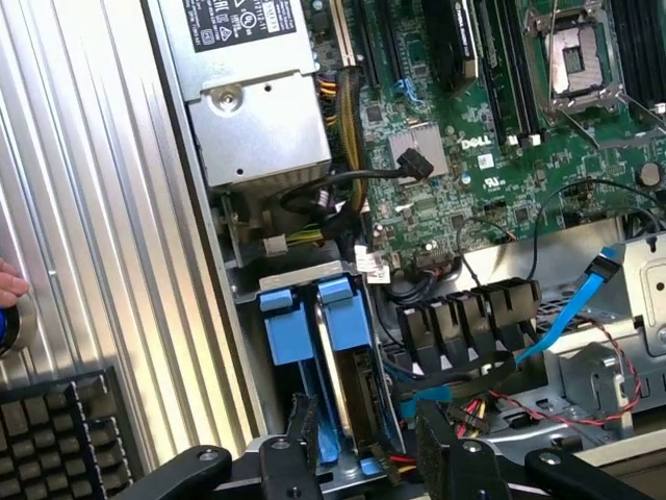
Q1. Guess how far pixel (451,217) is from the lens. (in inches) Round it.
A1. That's 14 in.

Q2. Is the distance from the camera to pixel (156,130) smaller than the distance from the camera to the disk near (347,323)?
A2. No.

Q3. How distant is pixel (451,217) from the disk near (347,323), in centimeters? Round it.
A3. Estimated: 19 cm.

